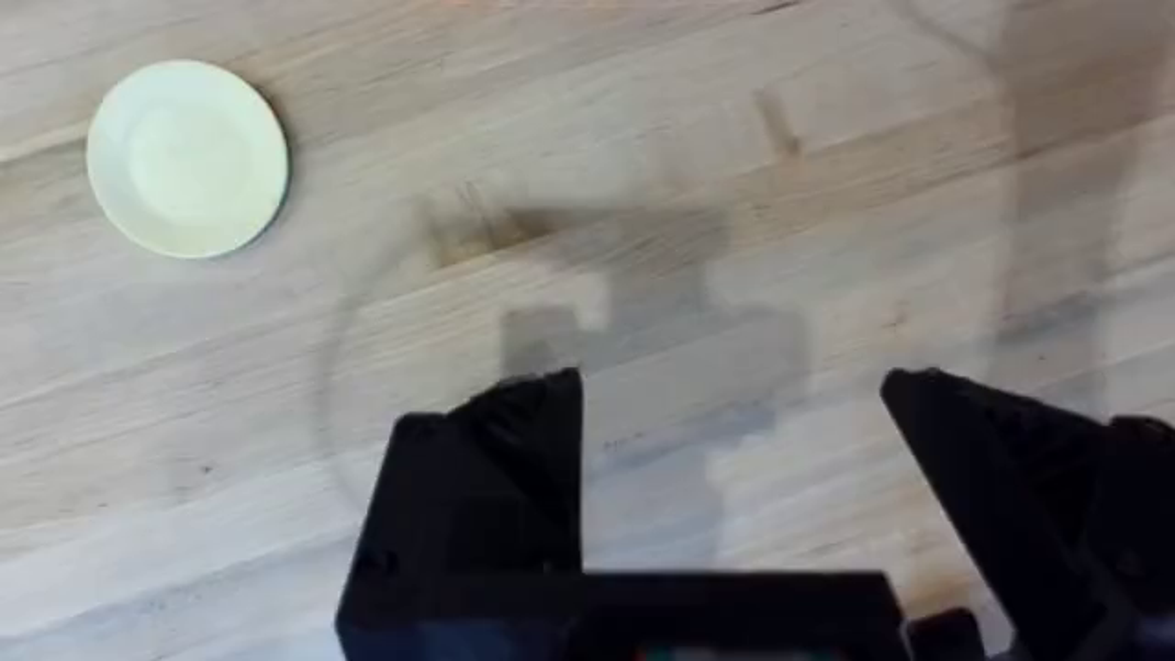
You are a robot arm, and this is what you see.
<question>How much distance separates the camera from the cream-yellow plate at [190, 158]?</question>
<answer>40.0 cm from the camera.</answer>
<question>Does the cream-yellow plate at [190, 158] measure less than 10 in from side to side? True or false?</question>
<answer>true</answer>
